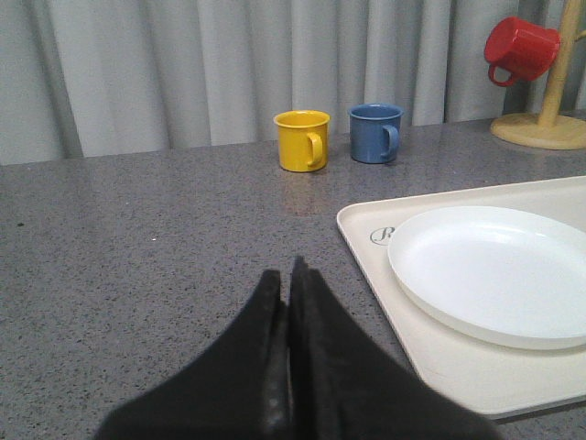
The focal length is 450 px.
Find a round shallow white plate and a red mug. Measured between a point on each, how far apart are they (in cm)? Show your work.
Round shallow white plate: at (497, 274), depth ~ 38.5 cm
Red mug: at (522, 48), depth ~ 61.6 cm
Difference across the image ~ 30.3 cm
Depth difference = 61.6 - 38.5 = 23.1 cm
Straight-line distance = sqrt(difference across the image**2 + depth difference**2) = sqrt(30.3**2 + 23.1**2) = 38.1 cm
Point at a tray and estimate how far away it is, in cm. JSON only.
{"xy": [497, 380], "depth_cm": 28.9}
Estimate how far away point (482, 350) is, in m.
0.312
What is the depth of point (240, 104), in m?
0.707
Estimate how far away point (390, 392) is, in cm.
6.5
